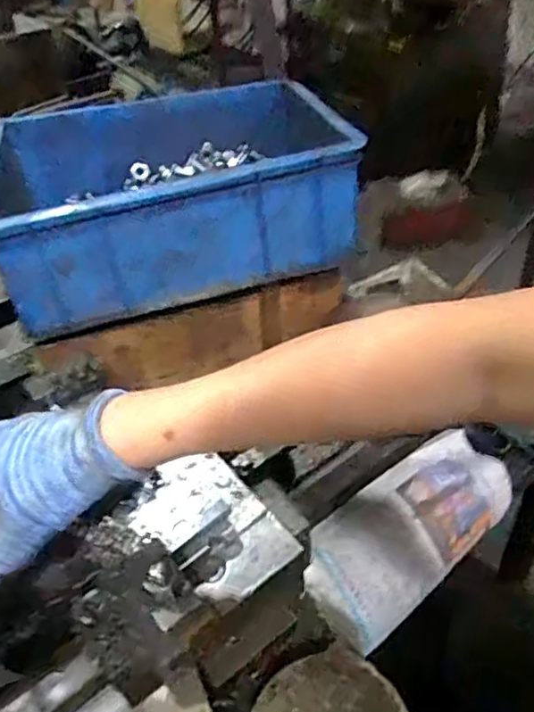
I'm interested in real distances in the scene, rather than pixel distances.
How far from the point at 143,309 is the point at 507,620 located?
0.57 meters

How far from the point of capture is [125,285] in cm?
63.6

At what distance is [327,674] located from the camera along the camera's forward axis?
1.293 feet

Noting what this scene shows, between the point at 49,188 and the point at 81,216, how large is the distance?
291 mm

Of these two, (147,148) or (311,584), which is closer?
(311,584)

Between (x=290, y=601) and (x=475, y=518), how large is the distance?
0.27 meters

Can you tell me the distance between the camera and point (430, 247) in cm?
248.3

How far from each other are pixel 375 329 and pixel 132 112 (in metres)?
0.61

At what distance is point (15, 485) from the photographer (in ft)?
1.11

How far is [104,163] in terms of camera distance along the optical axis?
831 mm

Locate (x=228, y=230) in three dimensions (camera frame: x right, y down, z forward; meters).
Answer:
(-0.040, -0.131, 0.626)

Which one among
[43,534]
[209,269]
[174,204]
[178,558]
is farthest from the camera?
[209,269]

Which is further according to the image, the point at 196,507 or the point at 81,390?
the point at 81,390

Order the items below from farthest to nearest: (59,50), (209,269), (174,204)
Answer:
(59,50), (209,269), (174,204)

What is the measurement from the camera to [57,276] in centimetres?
60.9

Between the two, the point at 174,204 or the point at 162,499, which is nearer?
the point at 162,499

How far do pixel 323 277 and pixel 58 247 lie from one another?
0.980 feet

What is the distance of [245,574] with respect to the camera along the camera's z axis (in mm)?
419

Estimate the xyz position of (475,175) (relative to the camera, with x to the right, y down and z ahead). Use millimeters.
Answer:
(777, -674, 2202)

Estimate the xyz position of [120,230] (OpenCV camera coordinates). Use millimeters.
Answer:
(-144, -125, 598)

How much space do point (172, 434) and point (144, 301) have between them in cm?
34.4

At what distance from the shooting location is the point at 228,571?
0.42 m

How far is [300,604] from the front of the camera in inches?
18.03
